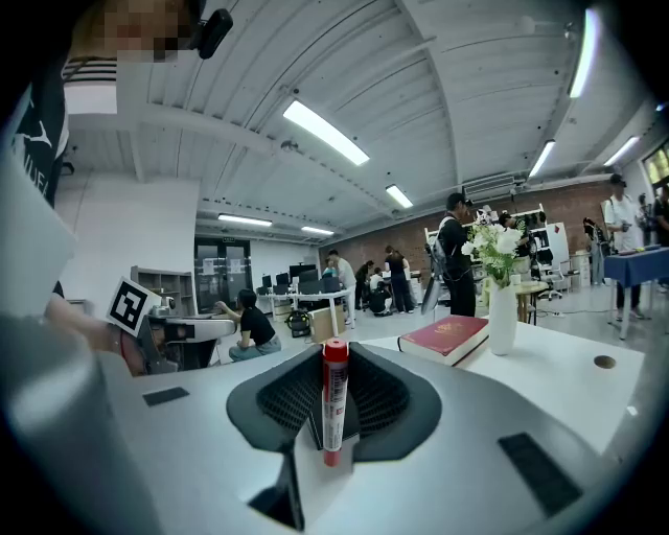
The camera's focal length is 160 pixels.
### How far away from the viewer does the surface at <214, 269> sit (metres)?
4.07

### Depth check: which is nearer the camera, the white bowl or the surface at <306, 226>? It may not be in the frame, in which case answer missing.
missing

### From this vantage point, how far off is the surface at <343, 354> (metres)?
0.09

